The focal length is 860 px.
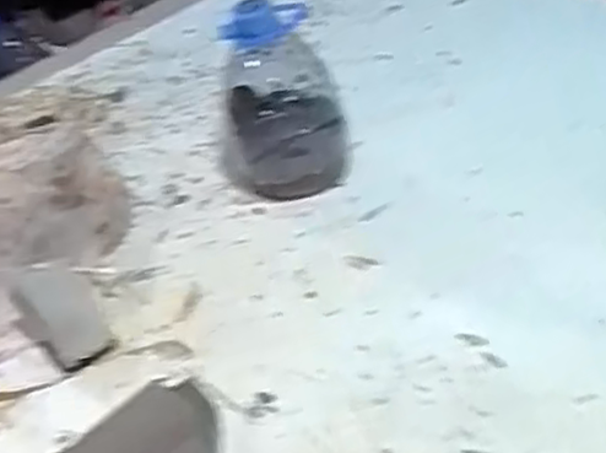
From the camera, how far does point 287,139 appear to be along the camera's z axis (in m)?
0.65

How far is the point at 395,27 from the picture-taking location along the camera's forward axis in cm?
87.0

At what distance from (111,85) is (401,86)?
0.986 feet

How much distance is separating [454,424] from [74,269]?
28.6 centimetres

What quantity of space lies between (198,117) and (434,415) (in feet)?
1.31

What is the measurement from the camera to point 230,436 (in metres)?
0.51

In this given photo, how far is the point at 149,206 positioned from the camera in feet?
2.30

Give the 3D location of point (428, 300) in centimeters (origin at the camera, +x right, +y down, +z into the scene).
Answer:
(8.4, 4.9, 57.2)

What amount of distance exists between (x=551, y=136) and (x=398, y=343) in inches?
9.70

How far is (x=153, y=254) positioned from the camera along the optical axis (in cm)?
65.1

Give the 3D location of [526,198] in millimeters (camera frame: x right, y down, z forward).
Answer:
(168, -21, 642)

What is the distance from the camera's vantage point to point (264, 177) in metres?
0.66

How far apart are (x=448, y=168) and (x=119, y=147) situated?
0.989ft

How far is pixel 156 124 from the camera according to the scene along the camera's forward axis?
798mm

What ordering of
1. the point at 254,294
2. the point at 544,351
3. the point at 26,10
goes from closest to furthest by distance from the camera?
the point at 544,351 → the point at 254,294 → the point at 26,10

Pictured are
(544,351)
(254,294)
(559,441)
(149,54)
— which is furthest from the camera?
(149,54)

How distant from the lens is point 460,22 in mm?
845

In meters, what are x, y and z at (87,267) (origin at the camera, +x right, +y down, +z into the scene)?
(-0.157, 0.029, 0.629)

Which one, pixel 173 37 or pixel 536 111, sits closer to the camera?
pixel 536 111

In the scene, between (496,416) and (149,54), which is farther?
(149,54)

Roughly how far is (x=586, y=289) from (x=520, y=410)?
0.12 meters

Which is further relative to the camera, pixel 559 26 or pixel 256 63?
pixel 559 26

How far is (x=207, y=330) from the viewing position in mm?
571
